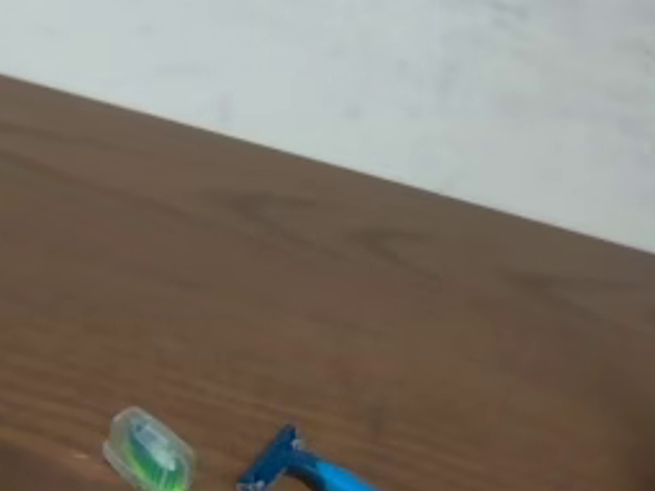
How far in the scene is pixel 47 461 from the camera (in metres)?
0.312

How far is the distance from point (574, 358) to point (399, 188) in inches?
7.82

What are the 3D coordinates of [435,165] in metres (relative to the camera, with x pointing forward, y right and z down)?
(0.625, 0.080, -0.058)

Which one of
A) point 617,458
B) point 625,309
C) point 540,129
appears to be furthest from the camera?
point 540,129

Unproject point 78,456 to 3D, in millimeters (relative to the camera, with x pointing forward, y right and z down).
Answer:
(319, -97, 82)

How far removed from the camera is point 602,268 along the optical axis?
0.600m

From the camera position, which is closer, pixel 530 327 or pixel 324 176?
pixel 530 327

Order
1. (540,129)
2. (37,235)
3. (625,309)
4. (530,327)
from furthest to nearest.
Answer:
(540,129) → (625,309) → (530,327) → (37,235)

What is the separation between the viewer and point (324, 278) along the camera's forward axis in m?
0.485

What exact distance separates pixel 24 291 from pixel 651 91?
17.17 inches

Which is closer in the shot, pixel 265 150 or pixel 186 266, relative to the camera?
pixel 186 266

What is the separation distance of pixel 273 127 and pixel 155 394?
29.8 cm

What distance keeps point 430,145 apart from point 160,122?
7.74 inches

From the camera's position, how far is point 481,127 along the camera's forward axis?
23.94 inches

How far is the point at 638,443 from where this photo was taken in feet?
1.399

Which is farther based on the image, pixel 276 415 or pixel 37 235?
pixel 37 235

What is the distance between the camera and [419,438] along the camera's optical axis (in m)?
0.384

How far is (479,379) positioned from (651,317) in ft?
0.598

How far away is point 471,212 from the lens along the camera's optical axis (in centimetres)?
62.2

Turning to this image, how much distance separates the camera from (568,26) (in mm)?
570

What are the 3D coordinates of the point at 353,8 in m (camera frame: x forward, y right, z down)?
(0.572, 0.017, -0.159)

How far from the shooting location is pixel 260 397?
0.379 meters

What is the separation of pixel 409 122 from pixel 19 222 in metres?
0.286
